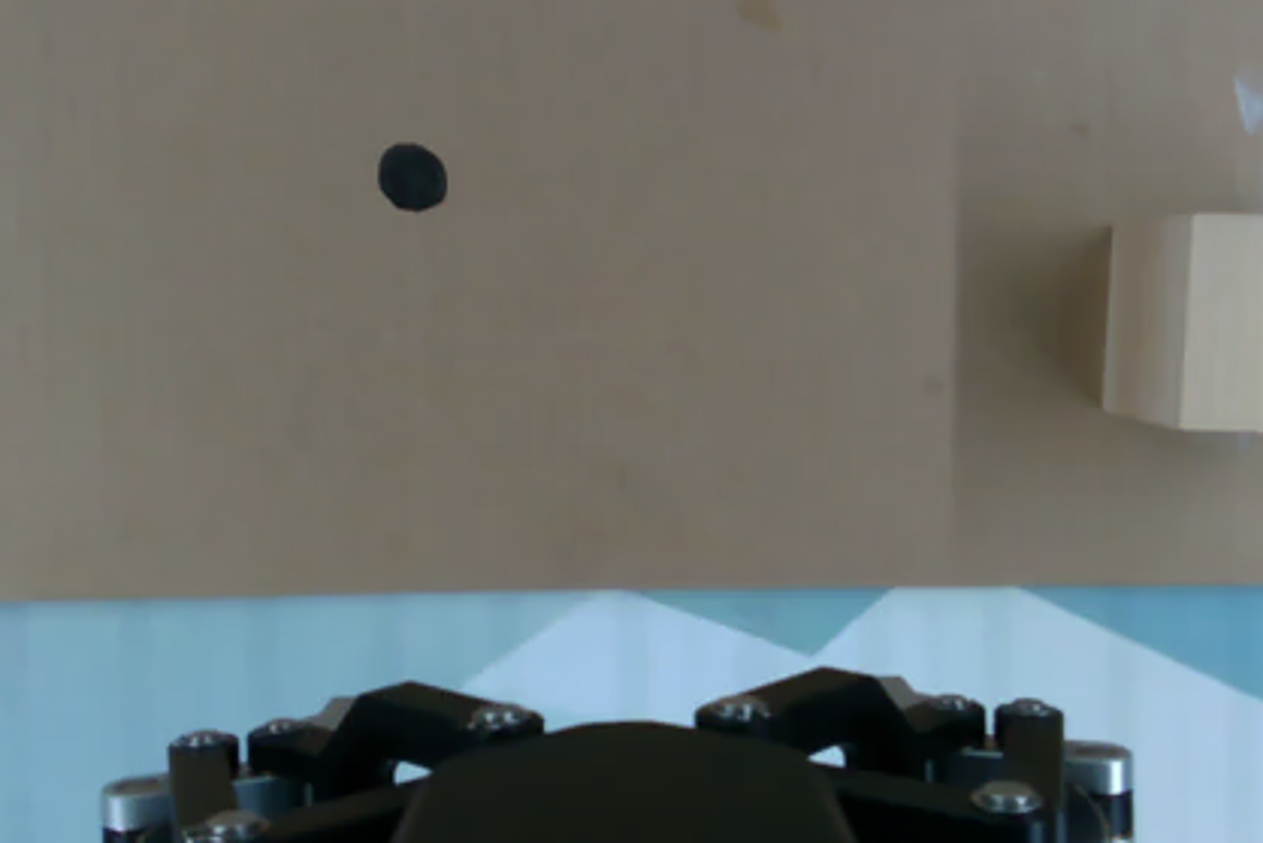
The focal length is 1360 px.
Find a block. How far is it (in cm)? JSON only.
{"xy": [1252, 297], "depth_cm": 38.1}
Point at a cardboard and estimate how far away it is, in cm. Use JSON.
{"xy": [808, 37], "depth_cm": 43.7}
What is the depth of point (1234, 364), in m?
0.381
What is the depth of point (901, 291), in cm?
44.0
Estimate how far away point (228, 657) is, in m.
0.444
